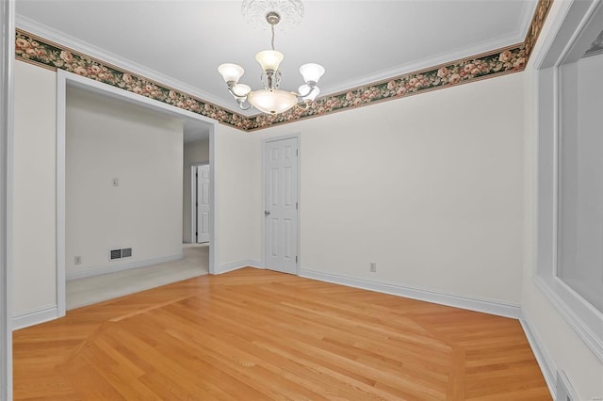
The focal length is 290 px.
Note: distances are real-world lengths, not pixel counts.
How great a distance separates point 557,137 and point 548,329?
1.41 meters

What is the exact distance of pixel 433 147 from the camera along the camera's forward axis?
3.25 meters

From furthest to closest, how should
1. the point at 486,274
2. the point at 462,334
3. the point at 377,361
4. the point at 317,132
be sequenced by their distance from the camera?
the point at 317,132 > the point at 486,274 > the point at 462,334 > the point at 377,361

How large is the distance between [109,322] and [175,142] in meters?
3.71

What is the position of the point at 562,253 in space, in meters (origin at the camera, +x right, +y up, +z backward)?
(1.93, -0.40, -2.13)

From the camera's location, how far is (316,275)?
4.19 meters

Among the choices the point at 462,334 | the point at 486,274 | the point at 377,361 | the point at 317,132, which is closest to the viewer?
the point at 377,361

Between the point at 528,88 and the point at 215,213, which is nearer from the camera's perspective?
the point at 528,88

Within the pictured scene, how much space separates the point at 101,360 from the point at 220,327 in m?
0.90

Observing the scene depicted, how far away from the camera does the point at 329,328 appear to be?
261cm

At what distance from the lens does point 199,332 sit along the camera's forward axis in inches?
99.1

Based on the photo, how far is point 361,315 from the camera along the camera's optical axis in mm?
2889

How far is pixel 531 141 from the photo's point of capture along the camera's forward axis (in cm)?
243

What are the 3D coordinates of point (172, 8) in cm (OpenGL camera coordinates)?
(-107, 160, -239)

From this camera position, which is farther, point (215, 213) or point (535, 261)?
point (215, 213)

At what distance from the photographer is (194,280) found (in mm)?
4152

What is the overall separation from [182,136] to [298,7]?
417cm

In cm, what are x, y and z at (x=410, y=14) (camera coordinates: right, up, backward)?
(94, 161, -248)

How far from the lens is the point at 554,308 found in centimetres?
187

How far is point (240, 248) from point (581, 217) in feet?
13.8

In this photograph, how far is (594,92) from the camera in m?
1.89

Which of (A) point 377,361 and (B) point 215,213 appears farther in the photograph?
(B) point 215,213

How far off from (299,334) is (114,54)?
11.4 ft
